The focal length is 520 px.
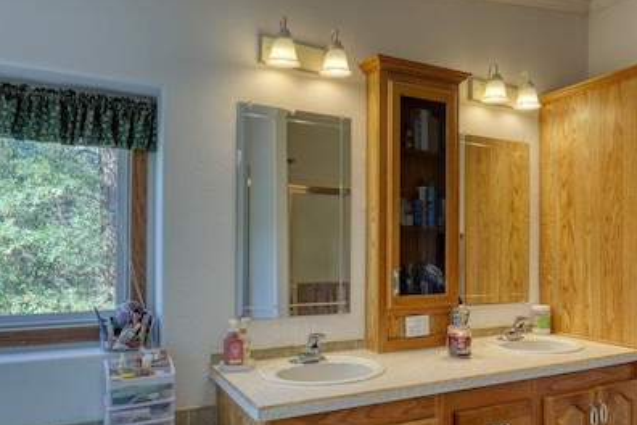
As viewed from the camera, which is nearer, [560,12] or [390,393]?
[390,393]

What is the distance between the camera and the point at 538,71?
2.90m

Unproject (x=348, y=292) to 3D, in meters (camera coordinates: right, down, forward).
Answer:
(0.14, 0.36, 2.35)

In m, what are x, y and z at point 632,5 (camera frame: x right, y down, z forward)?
(1.67, -1.10, 2.79)

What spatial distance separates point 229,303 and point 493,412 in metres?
1.11

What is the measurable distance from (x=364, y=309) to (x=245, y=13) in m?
1.38

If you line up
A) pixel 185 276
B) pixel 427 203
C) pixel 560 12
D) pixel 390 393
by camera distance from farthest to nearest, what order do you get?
1. pixel 560 12
2. pixel 427 203
3. pixel 185 276
4. pixel 390 393

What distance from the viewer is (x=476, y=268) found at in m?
2.64

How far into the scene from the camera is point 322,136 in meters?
2.35

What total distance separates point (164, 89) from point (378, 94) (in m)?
0.90

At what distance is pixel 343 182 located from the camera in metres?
2.36

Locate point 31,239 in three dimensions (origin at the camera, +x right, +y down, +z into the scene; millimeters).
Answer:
(-1102, 104, 2042)

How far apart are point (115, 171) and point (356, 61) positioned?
116 centimetres

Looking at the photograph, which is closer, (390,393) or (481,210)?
(390,393)

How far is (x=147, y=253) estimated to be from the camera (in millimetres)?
2181

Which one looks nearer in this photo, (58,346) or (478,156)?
(58,346)

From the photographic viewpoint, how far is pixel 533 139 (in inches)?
113

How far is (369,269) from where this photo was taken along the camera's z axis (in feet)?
7.72

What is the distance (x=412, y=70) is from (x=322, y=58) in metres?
0.41

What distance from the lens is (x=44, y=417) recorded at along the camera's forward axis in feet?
6.02

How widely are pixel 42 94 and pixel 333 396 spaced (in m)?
1.54

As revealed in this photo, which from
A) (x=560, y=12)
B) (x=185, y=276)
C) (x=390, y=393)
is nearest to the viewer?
(x=390, y=393)

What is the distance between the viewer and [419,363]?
209cm
